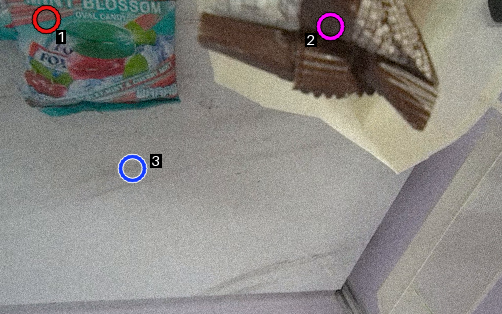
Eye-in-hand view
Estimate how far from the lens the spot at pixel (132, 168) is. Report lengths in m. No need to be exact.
0.47
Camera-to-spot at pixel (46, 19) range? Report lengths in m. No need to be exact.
0.34
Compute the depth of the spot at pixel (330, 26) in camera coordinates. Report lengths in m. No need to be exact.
0.07
